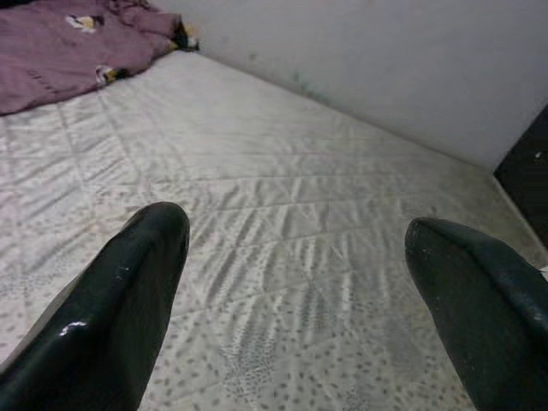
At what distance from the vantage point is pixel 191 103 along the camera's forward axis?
0.973 metres

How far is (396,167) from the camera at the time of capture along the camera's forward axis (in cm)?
108.8

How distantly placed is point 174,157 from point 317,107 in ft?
2.304

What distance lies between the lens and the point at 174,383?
38.7 cm

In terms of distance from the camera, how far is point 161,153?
2.413ft

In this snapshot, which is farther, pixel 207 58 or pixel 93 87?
pixel 207 58

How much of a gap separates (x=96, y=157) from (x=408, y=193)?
77.6cm

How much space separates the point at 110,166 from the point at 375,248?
1.779 feet

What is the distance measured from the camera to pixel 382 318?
1.857 ft

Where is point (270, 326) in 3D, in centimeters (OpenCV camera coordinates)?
(-0.9, 16.9, 48.5)

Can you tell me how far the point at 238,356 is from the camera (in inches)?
17.13

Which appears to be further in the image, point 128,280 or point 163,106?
point 163,106

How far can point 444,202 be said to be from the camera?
0.999 m

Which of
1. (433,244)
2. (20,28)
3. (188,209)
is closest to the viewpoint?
(433,244)

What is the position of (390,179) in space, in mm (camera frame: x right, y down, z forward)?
(329, -75, 1004)

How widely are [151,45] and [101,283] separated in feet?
4.126

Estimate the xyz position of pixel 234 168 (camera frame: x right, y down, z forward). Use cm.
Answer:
(-9.5, -8.3, 77.7)

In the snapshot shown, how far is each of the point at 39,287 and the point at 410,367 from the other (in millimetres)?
514

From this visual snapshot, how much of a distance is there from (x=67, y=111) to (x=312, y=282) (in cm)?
63.8

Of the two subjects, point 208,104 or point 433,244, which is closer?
point 433,244

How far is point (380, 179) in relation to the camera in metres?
0.980

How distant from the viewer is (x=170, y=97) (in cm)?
96.2

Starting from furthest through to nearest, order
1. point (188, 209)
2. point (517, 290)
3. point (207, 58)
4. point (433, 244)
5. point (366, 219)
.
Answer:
1. point (207, 58)
2. point (366, 219)
3. point (188, 209)
4. point (433, 244)
5. point (517, 290)
